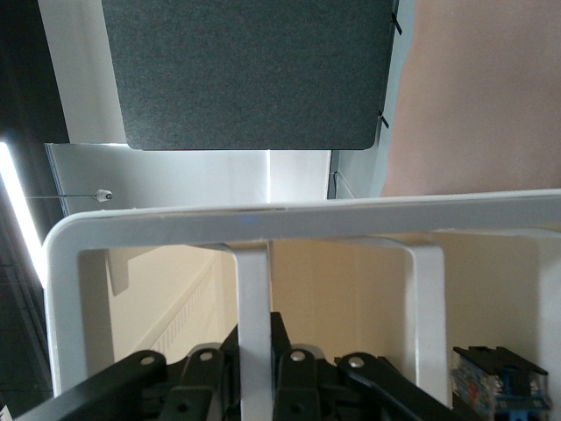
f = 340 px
If you measured straight from the surface at 393,335 to the drawer handle at pixel 252,281 with a ruler, what would you get?

Roughly 8.2 centimeters in a straight line.

Tell me which of the drawer handle at pixel 252,281 and the surface at 446,153 sits nearer to the lens.

Looks like the drawer handle at pixel 252,281.

How far is the surface at 493,246 from the surface at 393,141?

Straight line: 40.5 centimeters.

So how far away from us is the surface at 352,227 in this picture?

11.9 centimeters or so.

i need the depth for the surface at 537,355

Maybe 16.4 centimeters.

How much is the distance from the surface at 352,227 to the surface at 537,355?

It's about 12.6 centimeters.

How far into the scene is the surface at 493,246, counting from the camera?

It's about 18.3 centimeters away.

What's the spatial distance between the surface at 446,153 and the surface at 514,243?

~26.4 centimeters

